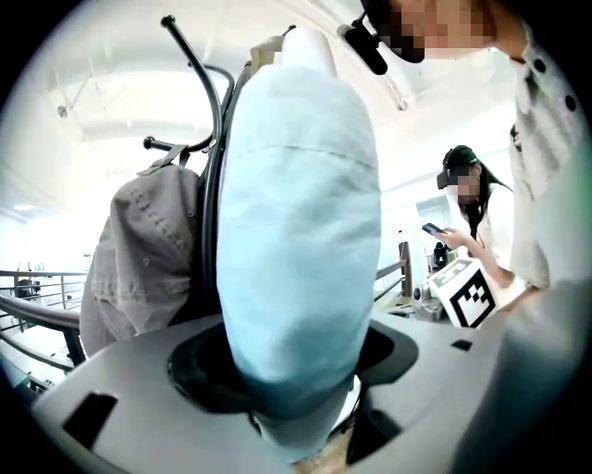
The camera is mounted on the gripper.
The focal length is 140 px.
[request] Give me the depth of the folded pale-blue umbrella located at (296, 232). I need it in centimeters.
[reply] 5
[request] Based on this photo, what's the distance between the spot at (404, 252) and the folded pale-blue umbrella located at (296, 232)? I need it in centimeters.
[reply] 259
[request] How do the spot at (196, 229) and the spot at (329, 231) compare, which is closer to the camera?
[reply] spot at (329, 231)
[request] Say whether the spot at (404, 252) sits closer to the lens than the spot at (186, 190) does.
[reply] nope
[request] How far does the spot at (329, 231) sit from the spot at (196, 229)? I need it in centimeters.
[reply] 14
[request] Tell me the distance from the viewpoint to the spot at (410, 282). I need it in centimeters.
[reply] 169
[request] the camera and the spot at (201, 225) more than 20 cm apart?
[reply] nope
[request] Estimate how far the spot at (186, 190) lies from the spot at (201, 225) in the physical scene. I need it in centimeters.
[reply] 4
